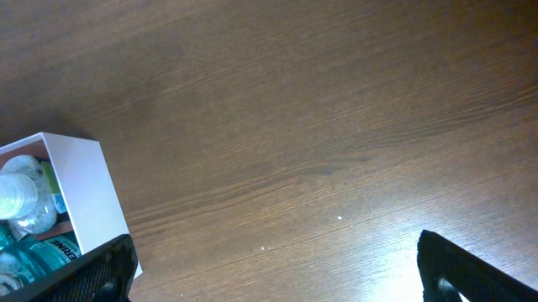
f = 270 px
Measured along the approach axis, the fingertips are short of the bottle at (29, 209) by 14 centimeters.
Lining my fingers up with the bottle at (29, 209) takes a sideways move of 23 centimeters left.
